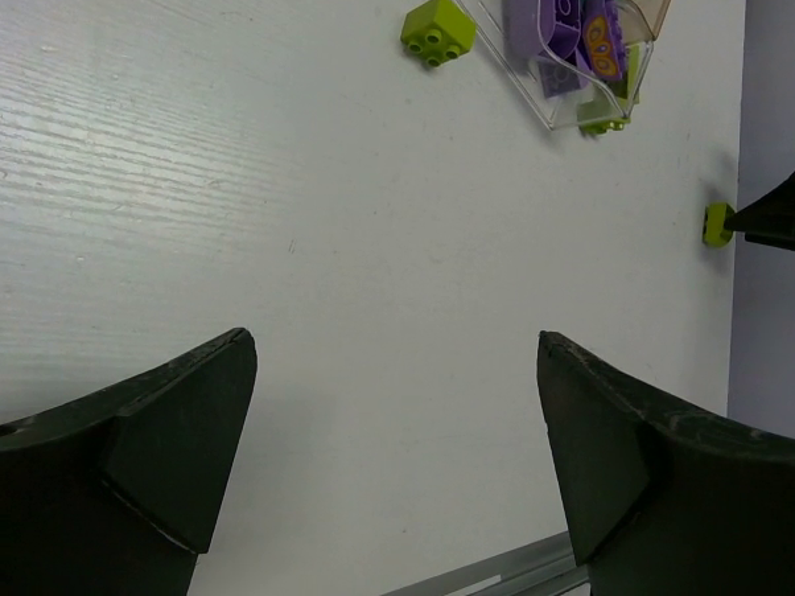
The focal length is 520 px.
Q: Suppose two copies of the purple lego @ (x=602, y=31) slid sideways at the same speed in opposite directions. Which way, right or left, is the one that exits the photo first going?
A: right
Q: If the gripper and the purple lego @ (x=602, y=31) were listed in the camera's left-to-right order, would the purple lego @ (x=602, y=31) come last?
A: yes
